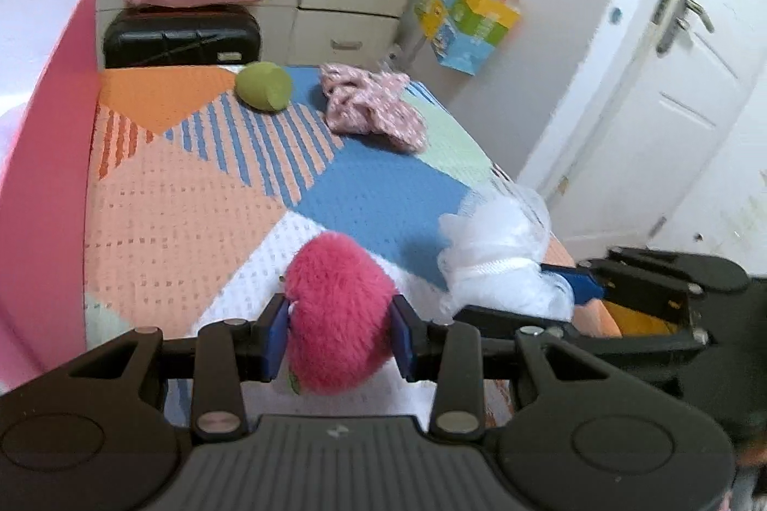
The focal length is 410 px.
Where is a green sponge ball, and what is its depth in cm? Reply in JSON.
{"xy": [264, 85], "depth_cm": 31.4}
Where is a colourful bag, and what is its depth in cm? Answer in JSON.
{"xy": [471, 19], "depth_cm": 75.5}
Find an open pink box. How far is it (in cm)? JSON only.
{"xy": [36, 200], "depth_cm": 11.4}
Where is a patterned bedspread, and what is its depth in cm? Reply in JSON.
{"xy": [200, 200], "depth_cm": 24.8}
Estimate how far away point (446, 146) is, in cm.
37.0
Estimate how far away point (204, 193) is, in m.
0.253
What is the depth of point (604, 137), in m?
0.754
